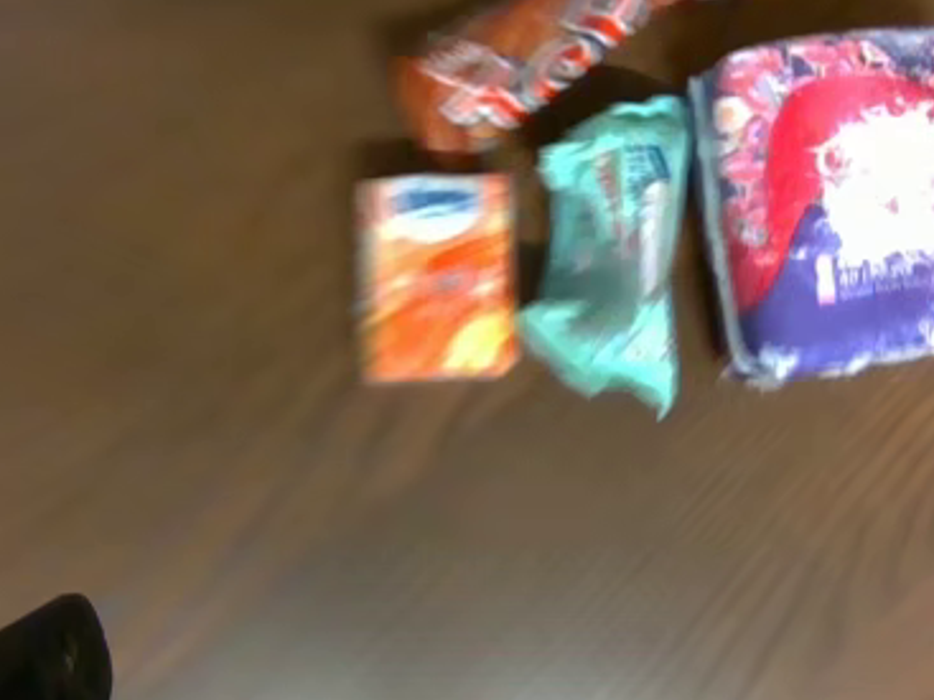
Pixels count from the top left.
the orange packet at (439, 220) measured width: 5.4 cm
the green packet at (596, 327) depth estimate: 29.4 cm
